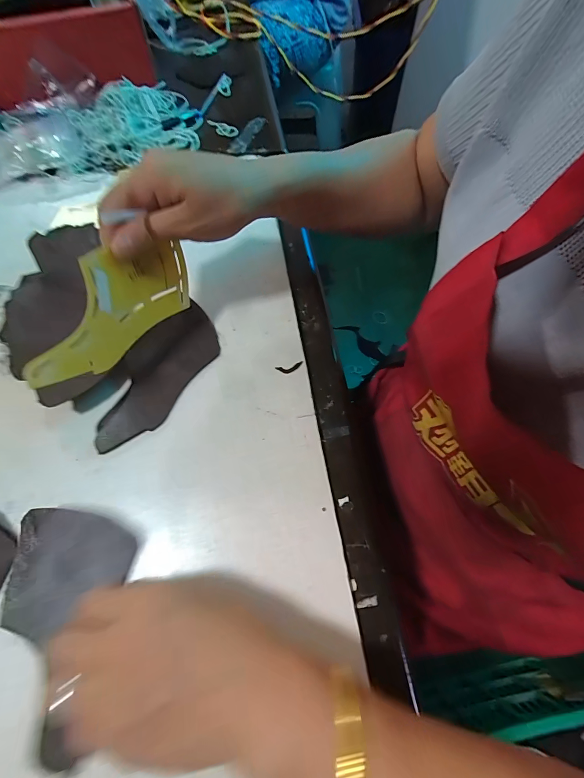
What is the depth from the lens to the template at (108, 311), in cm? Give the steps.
Edge pixels: (22, 371), (181, 245)
Actual size across the view ≈ 15.2 cm
Apparent size = √((181 − 22)² + (371 − 245)²) = 203 px
Focal length ≈ 350 px
Depth = focal length × actual size / apparent size = 350 × 15.2 / 203 = 26.2 cm
